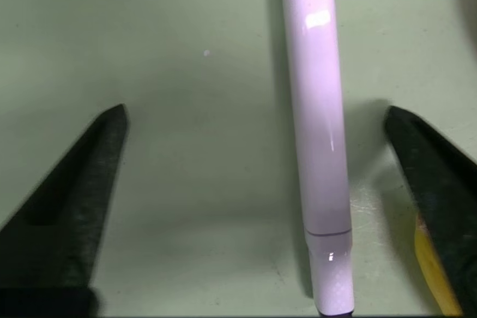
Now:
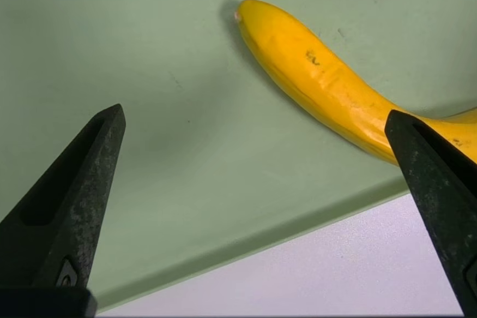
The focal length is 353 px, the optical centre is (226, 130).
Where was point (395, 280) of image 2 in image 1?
out of view
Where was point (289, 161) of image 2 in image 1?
out of view
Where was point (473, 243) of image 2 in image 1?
on the gripper
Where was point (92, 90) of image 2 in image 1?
[142, 263]
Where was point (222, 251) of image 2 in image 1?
out of view
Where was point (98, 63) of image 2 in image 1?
[161, 225]
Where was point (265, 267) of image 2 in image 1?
out of view
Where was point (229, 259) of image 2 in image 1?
out of view
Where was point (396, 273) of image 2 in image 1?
out of view
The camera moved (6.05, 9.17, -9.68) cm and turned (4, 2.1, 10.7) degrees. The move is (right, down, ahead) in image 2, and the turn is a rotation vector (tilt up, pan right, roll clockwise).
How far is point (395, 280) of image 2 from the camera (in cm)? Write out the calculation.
Same point in image 1: out of view, so can't triangulate
Depth: about 25.1 cm
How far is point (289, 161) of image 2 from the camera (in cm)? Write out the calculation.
Same point in image 1: out of view, so can't triangulate
Depth: about 23.6 cm
